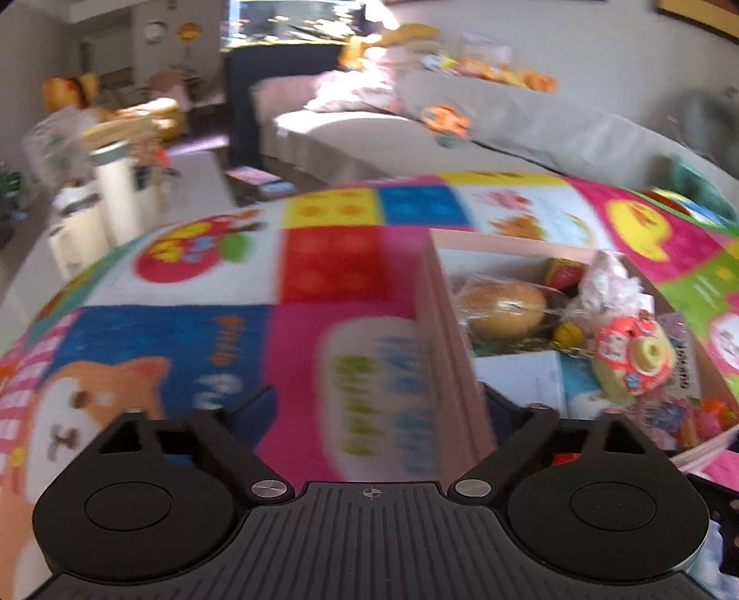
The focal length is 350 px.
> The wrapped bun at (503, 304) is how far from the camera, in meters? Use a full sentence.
The distance from the camera to the wrapped bun at (503, 304) is 0.189 m.
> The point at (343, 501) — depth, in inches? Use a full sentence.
The distance from the camera to the point at (343, 501) is 2.3 in.
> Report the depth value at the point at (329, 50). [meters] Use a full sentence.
The estimated depth of the point at (329, 50) from the camera is 1.763 m.
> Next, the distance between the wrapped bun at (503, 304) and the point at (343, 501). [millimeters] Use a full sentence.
Measured point to point, the wrapped bun at (503, 304) and the point at (343, 501) are 159 mm apart.
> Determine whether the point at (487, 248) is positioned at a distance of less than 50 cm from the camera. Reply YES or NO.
YES.
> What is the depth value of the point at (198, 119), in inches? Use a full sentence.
The camera sees the point at (198, 119) at a depth of 119.1 in.
